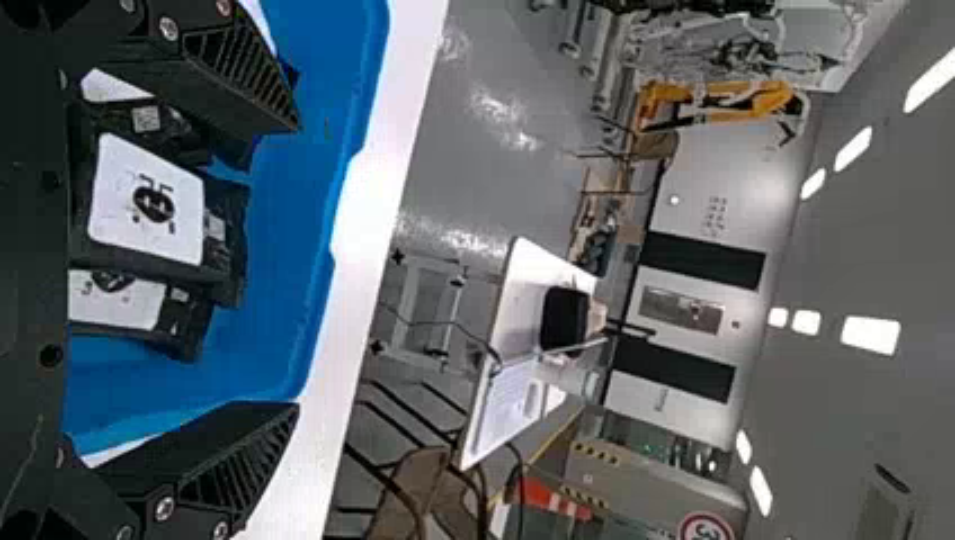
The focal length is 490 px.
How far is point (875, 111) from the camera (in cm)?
566.3
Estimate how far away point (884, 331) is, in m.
4.149
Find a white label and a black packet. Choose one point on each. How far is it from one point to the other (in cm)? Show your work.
White label: pixel (147, 210), depth ≈ 25.8 cm
Black packet: pixel (156, 313), depth ≈ 30.0 cm
Offset across the image ≈ 6.4 cm
Depth offset = 30.0 - 25.8 = 4.2 cm
Distance = √(offset across the image² + depth offset²) = √(6.4² + 4.2²) = 7.7 cm
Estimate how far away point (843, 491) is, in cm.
414.3
